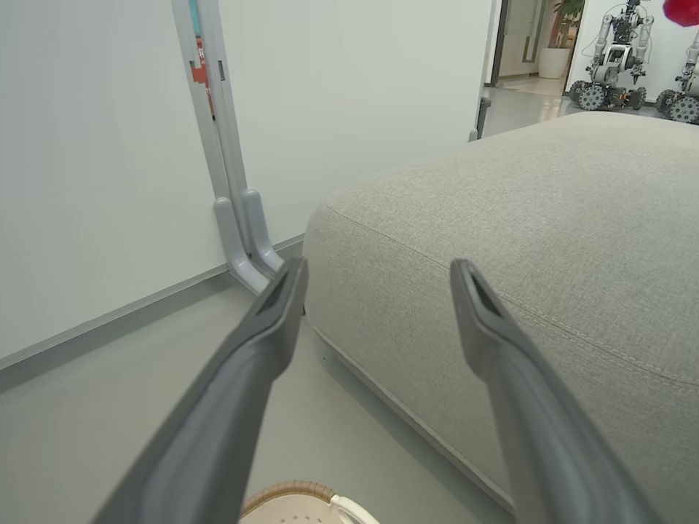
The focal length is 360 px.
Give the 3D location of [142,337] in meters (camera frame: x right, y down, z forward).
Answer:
(-0.432, 0.158, 0.762)

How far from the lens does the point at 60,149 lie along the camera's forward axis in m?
0.563

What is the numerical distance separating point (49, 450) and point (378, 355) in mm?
543

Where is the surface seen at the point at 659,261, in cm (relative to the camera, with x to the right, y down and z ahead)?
(30.3, 0.0, 32.3)

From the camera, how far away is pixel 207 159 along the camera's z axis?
0.726 metres

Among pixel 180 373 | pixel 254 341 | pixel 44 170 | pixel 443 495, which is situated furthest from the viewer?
pixel 180 373

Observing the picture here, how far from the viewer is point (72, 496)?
50.3cm

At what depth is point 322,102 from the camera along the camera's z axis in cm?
85.1

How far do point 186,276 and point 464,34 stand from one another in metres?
1.109

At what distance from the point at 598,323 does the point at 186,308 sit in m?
0.804

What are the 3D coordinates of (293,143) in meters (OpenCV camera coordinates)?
(-0.130, -0.281, 0.840)

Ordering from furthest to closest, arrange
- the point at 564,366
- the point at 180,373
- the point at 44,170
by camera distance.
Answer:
the point at 180,373 > the point at 44,170 > the point at 564,366

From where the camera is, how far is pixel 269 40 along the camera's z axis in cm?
71.2

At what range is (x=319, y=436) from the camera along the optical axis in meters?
0.568

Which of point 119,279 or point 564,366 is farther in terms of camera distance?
point 119,279

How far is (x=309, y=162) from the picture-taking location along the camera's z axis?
893 millimetres

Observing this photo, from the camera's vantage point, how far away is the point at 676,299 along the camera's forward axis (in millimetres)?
286

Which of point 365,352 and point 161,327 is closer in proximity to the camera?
point 365,352

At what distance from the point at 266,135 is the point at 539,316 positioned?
681 millimetres

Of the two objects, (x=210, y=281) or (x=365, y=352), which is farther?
(x=210, y=281)

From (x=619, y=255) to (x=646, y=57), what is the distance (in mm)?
4175

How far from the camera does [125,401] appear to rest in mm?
633

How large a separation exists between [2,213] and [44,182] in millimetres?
74
